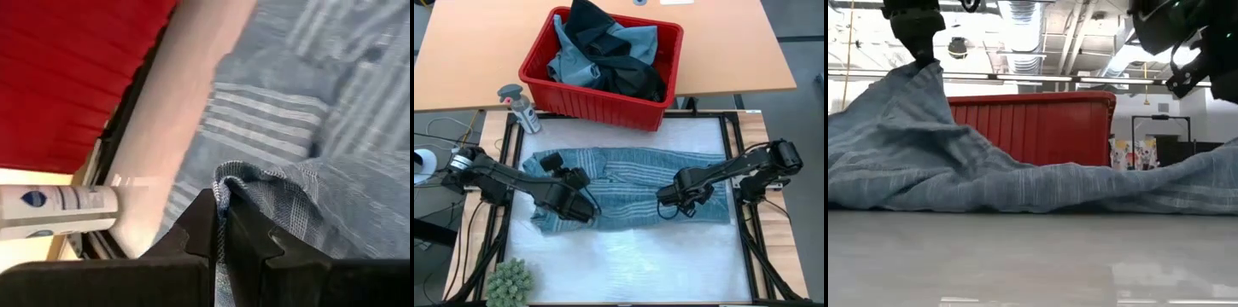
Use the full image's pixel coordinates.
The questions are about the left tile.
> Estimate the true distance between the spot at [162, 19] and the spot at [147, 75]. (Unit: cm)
Straight line: 9.7 centimeters.
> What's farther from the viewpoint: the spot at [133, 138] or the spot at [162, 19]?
The spot at [133, 138], by depth.
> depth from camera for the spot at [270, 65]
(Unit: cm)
Roughly 31.0 centimeters from the viewpoint.
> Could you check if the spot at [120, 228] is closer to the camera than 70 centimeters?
Yep
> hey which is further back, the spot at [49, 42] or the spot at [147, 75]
The spot at [147, 75] is deeper.
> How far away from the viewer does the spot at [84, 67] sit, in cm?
Depth: 34.6 centimeters.
